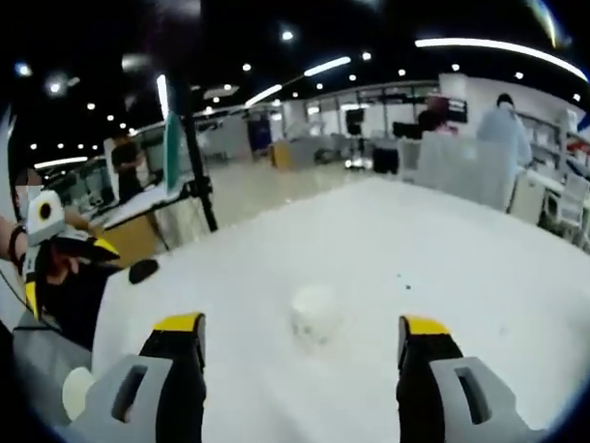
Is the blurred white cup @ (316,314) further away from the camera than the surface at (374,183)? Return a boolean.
false

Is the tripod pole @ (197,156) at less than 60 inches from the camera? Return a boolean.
true

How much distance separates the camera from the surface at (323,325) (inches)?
roughly 7.7 inches

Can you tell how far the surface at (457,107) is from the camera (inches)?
roughly 65.2 inches

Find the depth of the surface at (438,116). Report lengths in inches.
roughly 71.8 inches

